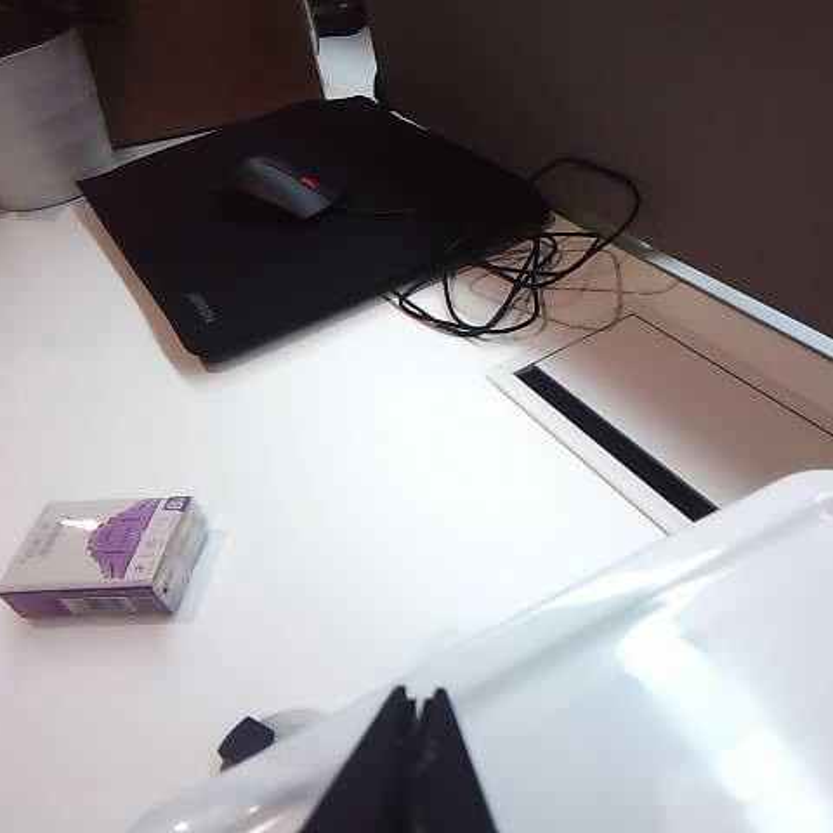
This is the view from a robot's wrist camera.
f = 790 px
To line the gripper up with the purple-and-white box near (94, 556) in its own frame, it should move 0.176 m left and 0.159 m down.
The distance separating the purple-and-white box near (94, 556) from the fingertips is 0.314 m.
